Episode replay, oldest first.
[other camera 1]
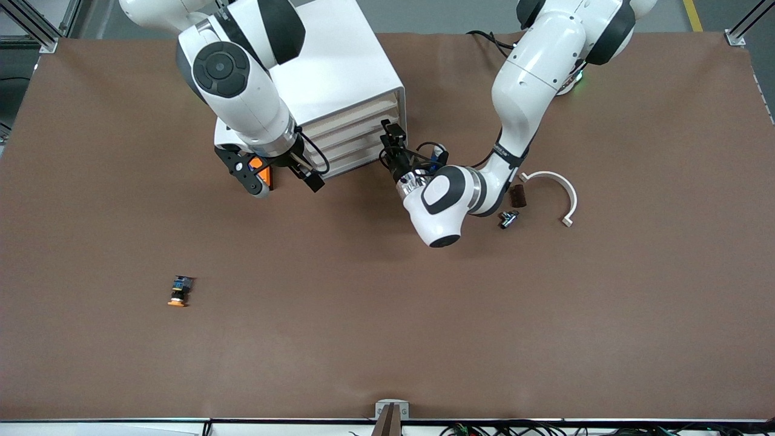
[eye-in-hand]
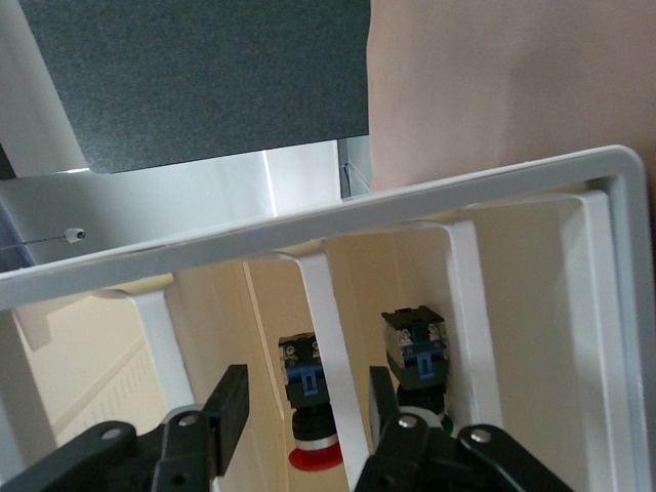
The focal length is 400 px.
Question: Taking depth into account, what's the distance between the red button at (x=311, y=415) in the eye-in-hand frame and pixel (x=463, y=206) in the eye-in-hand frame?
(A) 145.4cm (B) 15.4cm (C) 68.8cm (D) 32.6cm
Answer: (B)

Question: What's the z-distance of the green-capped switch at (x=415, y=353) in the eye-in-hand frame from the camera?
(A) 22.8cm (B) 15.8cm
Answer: (A)

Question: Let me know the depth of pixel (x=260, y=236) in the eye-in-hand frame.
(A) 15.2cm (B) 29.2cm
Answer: (A)

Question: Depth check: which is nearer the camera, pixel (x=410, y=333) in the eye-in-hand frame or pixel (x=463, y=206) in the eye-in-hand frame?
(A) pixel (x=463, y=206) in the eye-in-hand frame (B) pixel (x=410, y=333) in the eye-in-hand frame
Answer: (A)

